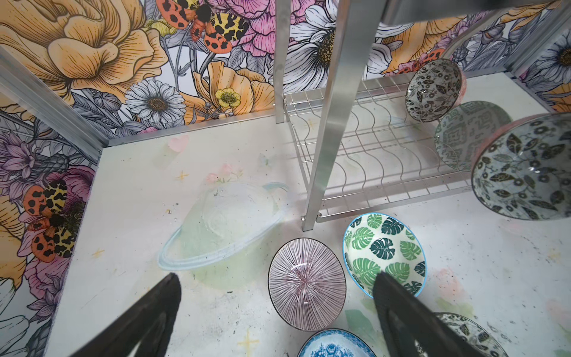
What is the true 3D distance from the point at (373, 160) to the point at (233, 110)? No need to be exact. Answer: 38 centimeters
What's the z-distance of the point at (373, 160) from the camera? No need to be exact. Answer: 45 centimeters
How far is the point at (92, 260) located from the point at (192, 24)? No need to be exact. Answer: 45 centimeters
